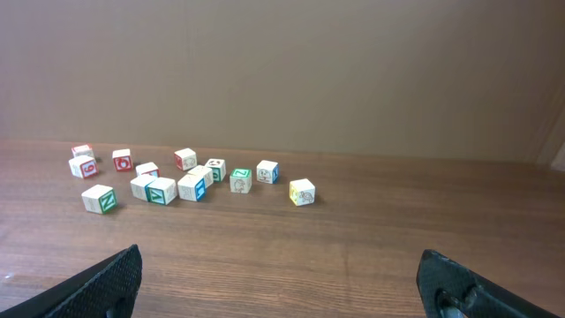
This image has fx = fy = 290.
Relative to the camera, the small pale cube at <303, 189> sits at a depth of 0.441 m.
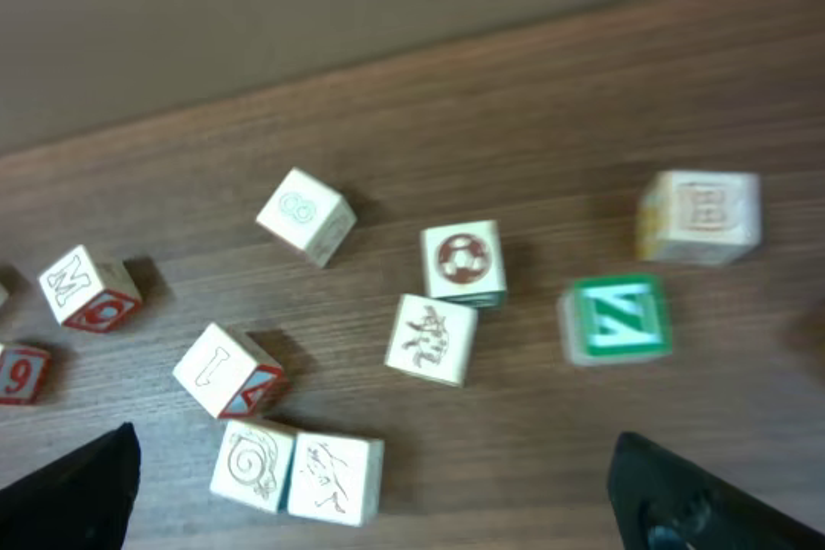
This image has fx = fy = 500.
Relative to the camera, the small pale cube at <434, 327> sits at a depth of 0.201 m.
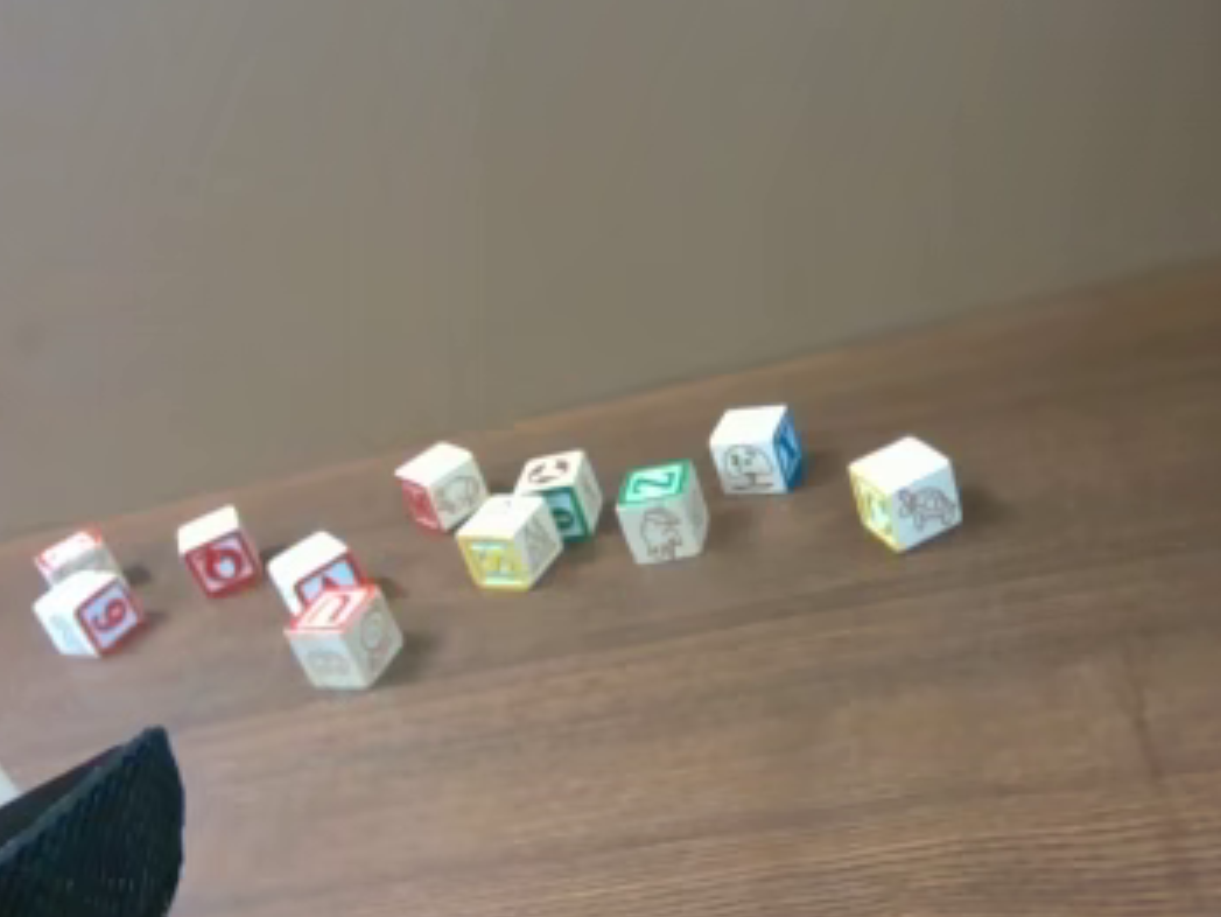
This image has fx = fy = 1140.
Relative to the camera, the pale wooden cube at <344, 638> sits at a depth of 0.449 m.
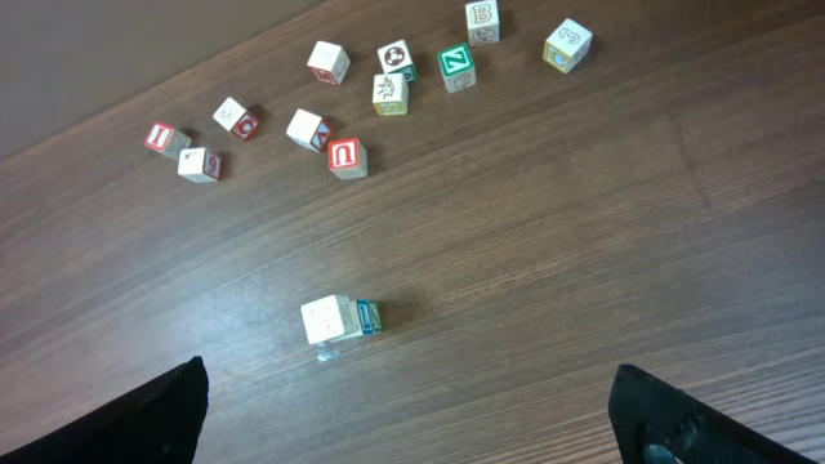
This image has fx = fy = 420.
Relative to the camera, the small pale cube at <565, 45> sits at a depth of 0.386 m.
